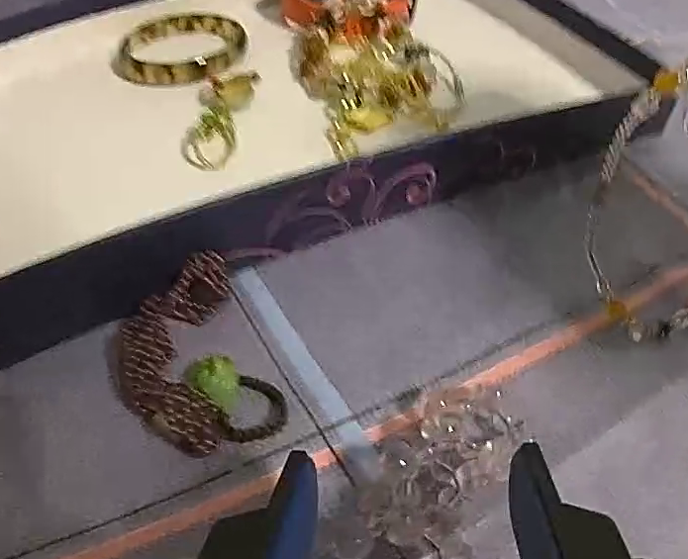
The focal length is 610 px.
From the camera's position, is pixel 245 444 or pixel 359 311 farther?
pixel 359 311

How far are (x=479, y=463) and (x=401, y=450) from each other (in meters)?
0.020

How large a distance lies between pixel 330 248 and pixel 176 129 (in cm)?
8.8

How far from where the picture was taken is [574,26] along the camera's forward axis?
0.289 meters

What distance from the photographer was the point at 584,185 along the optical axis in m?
0.227

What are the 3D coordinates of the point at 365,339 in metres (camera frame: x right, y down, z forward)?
(0.006, 0.017, 0.171)

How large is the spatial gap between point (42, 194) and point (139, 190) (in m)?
0.039

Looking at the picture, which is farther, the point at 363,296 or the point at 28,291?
the point at 363,296

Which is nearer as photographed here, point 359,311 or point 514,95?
point 359,311

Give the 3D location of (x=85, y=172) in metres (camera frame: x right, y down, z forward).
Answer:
(-0.097, -0.040, 0.211)

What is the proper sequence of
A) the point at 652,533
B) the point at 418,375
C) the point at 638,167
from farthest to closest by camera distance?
the point at 638,167 → the point at 418,375 → the point at 652,533

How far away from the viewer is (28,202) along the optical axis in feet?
0.654

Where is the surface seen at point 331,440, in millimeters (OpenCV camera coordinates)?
(-4, 40, 149)

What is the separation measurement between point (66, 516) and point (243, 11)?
0.267m

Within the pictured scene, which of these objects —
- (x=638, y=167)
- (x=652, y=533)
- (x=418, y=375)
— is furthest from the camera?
(x=638, y=167)

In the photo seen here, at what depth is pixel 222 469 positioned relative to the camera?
14.0cm

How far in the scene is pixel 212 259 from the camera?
170 mm

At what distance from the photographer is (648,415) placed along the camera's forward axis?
15.6cm

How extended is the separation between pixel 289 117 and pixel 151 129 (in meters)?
0.056

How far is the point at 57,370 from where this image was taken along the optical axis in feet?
0.511

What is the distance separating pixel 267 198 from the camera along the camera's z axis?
0.550 feet

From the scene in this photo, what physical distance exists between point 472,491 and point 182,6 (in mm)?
273

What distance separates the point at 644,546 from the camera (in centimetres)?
12.9
